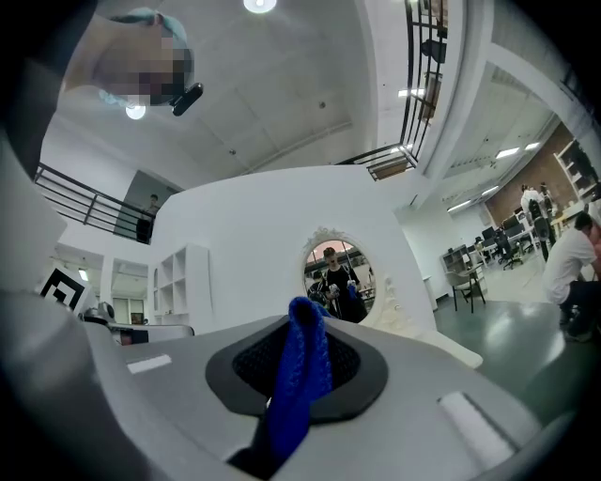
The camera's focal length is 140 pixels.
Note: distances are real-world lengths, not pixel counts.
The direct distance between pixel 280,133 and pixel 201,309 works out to 195.6 in.
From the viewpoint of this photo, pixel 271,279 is 39.7 in away.
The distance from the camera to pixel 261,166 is 187.4 in.
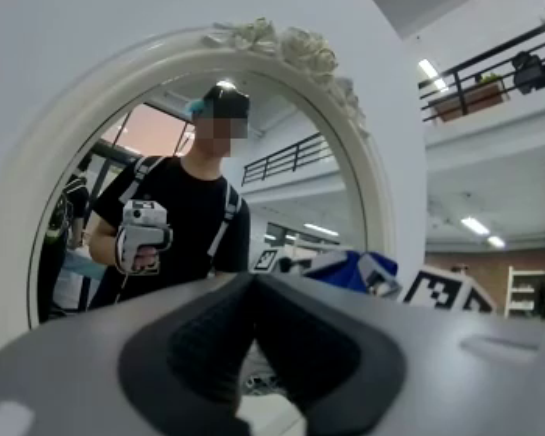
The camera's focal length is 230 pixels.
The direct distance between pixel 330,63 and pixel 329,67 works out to 0.3 in.
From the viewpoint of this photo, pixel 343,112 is 13.6 in away.
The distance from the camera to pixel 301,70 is 11.8 in.
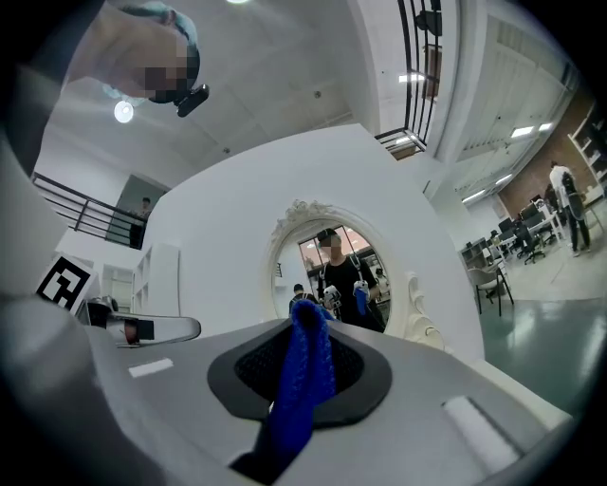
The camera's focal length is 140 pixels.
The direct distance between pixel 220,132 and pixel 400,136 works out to 181.6 in.
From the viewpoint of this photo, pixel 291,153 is 31.5 in away.
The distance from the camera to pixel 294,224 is 23.9 in.
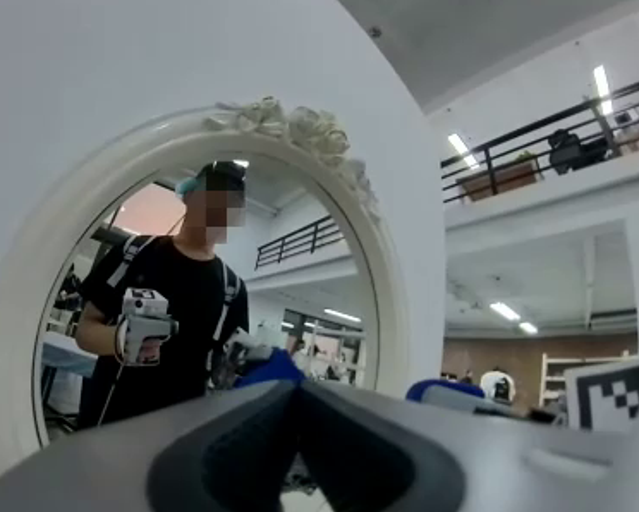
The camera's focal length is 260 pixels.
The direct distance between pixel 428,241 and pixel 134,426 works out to 26.2 in.
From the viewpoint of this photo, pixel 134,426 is 2.3 in away.
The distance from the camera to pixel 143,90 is 8.8 in.
